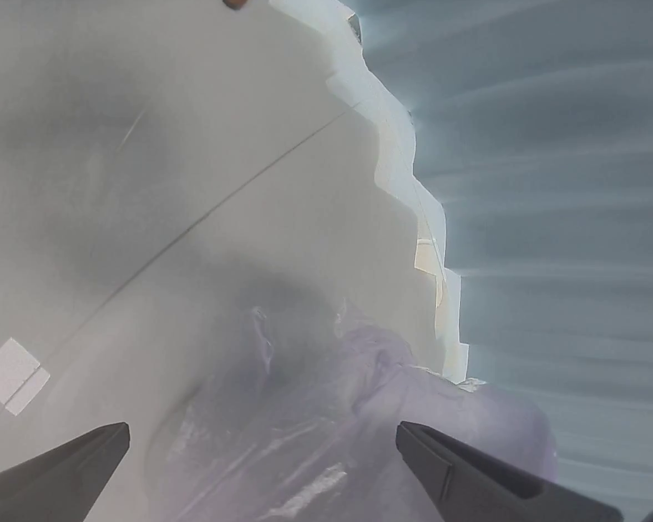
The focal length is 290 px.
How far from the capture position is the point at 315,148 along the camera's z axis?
0.363m

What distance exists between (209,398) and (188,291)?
4.01 inches

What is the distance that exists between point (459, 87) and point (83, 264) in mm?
563

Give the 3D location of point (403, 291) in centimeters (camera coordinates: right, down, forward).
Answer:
(14.0, 5.3, 52.8)

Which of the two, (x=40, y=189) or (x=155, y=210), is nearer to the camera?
(x=40, y=189)

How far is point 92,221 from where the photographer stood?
165 millimetres

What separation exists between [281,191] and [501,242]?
1.505 feet

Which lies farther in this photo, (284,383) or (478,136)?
(478,136)

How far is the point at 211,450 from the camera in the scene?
8.88 inches

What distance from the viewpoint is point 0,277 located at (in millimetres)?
111

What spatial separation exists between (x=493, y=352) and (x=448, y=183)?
1.634 feet

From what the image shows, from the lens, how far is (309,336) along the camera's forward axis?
1.097 ft

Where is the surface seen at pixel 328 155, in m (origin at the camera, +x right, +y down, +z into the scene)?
(0.006, -0.140, 0.382)

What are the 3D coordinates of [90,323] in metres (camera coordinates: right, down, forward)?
(-0.167, 0.043, 0.158)

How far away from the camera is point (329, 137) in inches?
15.24

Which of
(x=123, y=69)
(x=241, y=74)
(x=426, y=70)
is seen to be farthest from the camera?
(x=426, y=70)

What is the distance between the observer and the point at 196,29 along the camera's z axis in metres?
0.238

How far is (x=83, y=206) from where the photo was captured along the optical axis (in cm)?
16.0

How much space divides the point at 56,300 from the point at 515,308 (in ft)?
2.601

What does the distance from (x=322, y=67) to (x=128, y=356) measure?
44.6 cm

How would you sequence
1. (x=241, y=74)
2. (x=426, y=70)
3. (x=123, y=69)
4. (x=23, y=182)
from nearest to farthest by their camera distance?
(x=23, y=182), (x=123, y=69), (x=241, y=74), (x=426, y=70)

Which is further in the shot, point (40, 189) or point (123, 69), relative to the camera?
point (123, 69)

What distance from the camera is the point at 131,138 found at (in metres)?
0.189
